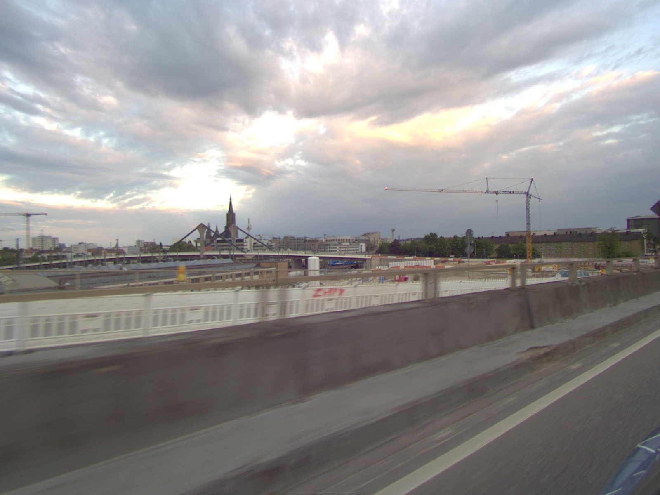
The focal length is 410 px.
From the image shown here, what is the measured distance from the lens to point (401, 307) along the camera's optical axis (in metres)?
15.0

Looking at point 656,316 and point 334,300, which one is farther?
point 334,300

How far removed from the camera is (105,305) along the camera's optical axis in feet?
26.8

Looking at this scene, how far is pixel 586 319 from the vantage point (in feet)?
23.6

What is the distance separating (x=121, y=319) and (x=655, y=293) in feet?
42.9

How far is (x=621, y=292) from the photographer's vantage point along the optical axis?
9464mm

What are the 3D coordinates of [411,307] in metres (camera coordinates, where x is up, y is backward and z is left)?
(-2.17, -15.44, -3.03)

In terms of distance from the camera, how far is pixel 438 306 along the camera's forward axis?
15.9m

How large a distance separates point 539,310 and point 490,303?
1.49 metres

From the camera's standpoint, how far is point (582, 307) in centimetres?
783

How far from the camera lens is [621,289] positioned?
9.54 meters

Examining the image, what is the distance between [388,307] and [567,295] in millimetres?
7369

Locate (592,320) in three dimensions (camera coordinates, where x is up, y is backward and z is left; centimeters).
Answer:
(-120, -708, -448)

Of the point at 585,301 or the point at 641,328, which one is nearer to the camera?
the point at 641,328

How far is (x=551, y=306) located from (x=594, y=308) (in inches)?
77.6

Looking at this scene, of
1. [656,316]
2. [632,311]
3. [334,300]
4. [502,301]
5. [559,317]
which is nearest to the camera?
[502,301]

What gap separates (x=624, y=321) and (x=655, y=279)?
565 centimetres

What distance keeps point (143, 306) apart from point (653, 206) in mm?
14858

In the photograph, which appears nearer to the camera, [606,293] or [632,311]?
[632,311]

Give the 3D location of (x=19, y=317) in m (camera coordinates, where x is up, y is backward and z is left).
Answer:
(-1.21, -7.23, 5.56)

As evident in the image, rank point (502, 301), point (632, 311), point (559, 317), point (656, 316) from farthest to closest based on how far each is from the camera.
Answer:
point (656, 316), point (632, 311), point (559, 317), point (502, 301)

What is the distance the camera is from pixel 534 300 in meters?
6.60

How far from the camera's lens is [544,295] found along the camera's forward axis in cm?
682
